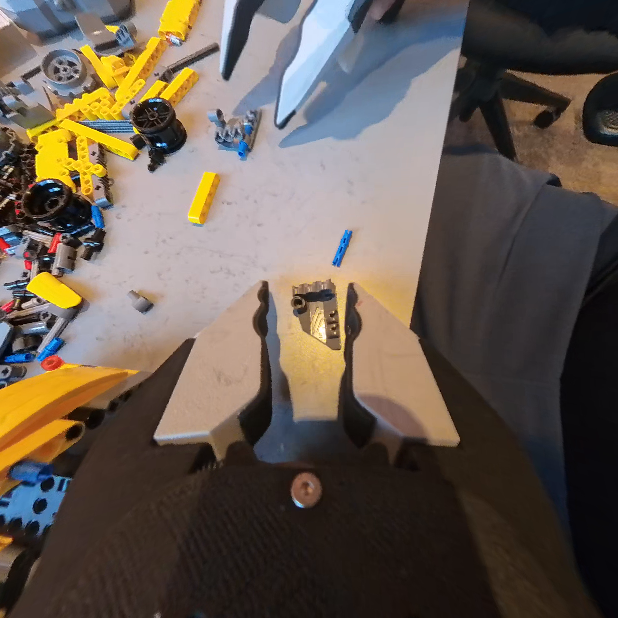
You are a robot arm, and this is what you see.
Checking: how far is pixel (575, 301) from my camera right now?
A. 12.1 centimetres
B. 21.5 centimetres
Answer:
B
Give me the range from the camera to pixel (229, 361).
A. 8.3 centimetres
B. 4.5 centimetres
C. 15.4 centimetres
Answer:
A
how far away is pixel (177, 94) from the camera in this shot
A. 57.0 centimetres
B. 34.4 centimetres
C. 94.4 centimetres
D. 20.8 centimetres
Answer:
D
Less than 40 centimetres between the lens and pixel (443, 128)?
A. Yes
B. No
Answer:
A
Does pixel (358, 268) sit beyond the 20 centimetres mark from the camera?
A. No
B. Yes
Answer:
A
